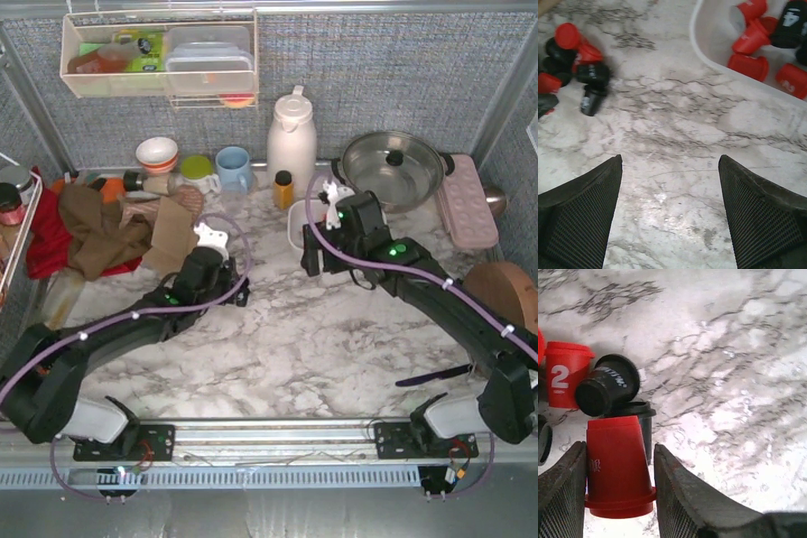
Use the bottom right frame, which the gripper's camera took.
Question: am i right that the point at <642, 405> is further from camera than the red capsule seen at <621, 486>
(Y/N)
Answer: Y.

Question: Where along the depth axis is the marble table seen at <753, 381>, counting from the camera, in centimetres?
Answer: 26.8cm.

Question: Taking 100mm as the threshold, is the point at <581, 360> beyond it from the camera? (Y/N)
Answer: Y.

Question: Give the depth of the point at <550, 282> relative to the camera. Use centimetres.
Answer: 22.5cm.

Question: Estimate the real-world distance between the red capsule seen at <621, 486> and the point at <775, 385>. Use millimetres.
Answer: 188mm.

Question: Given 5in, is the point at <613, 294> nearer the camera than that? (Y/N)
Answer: N.

